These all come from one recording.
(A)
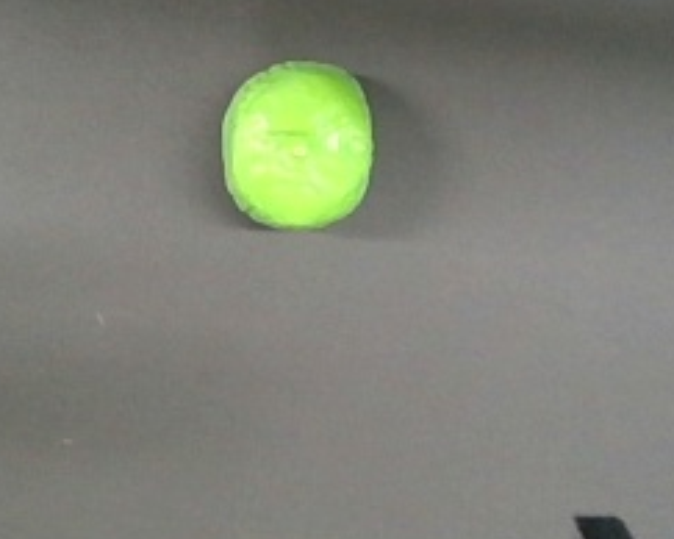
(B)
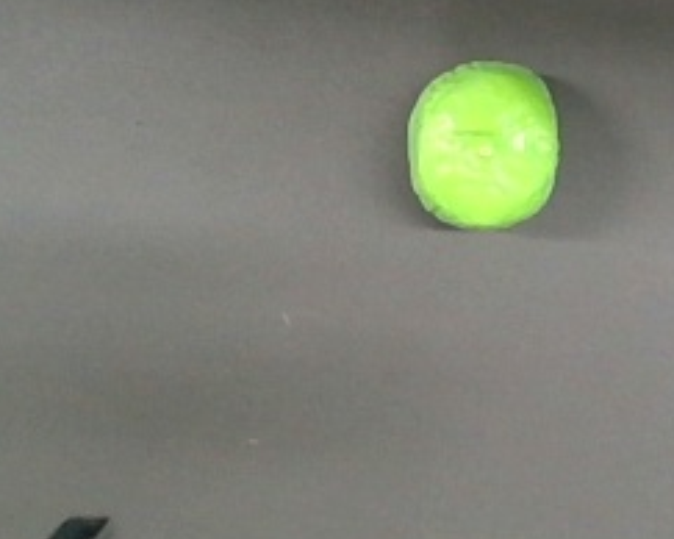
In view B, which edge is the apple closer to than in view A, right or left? right
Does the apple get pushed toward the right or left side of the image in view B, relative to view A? right
